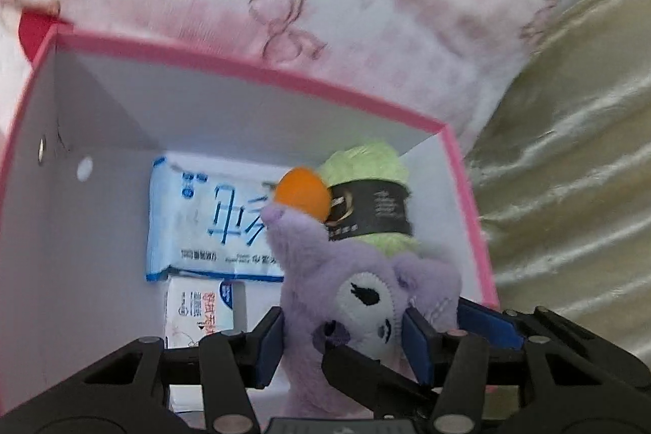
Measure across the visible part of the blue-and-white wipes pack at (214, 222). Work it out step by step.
Actual span ≈ 6.9 cm
Edges: (214, 173), (214, 277)
Span in the image = 277 - 173 = 104 px
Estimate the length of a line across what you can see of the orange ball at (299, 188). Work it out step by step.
Actual span ≈ 3.8 cm
Edges: (280, 180), (331, 202)
Span in the image = √((331 - 280)² + (202 - 180)²) = 56 px
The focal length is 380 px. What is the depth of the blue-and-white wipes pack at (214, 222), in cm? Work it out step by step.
Depth = focal length · actual span / span in the image = 380 · 6.9 / 104 = 25.2 cm
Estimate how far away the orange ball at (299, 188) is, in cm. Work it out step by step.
Depth = focal length · actual span / span in the image = 380 · 3.8 / 56 = 25.8 cm
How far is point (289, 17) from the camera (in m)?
0.252
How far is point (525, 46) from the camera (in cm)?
31.6
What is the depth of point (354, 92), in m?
0.233
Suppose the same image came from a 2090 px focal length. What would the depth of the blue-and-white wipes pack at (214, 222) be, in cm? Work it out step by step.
Depth = focal length · actual span / span in the image = 2090 · 6.9 / 104 = 138.7 cm
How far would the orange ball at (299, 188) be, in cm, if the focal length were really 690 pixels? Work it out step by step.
Depth = focal length · actual span / span in the image = 690 · 3.8 / 56 = 46.8 cm
